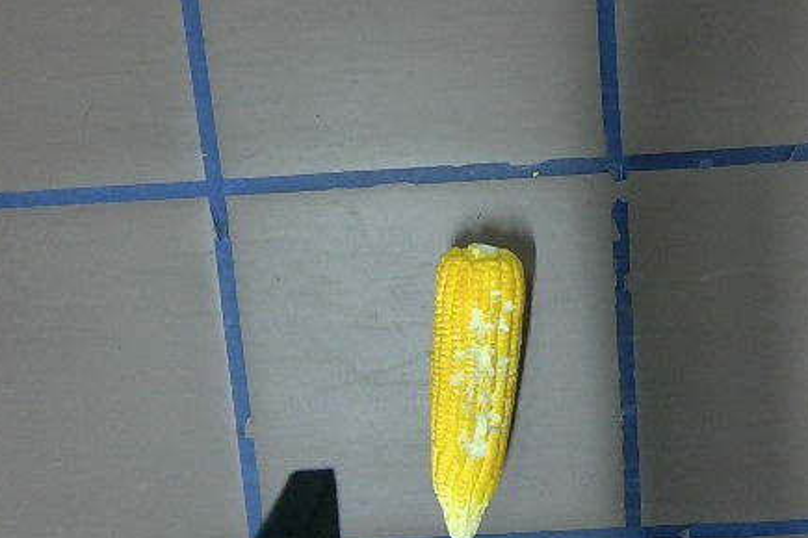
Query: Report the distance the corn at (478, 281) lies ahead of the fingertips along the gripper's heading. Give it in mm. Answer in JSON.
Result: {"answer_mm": 318}
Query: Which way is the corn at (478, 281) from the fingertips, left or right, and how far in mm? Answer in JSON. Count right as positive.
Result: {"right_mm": -40}
